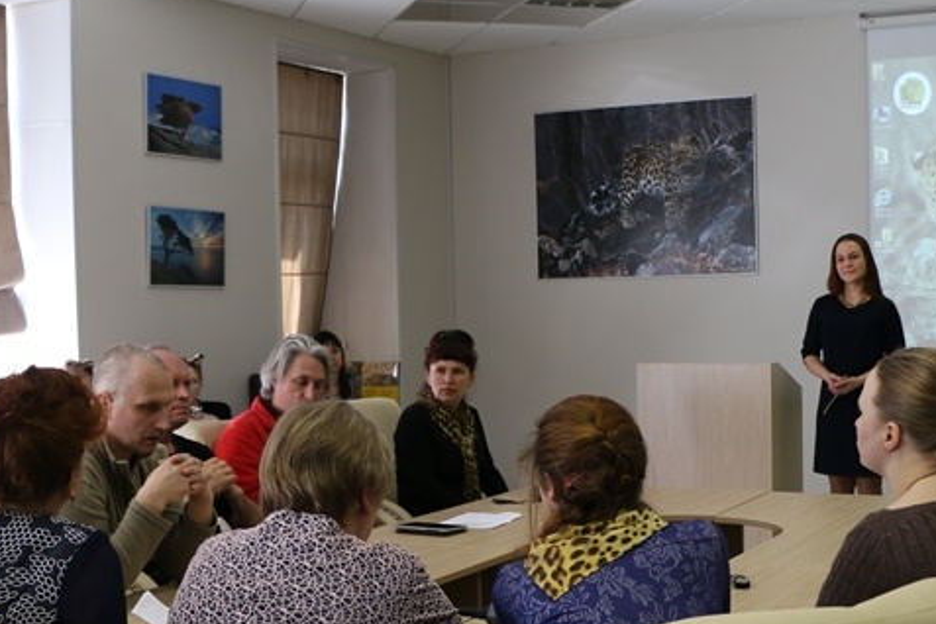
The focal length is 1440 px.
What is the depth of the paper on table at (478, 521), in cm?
474.8
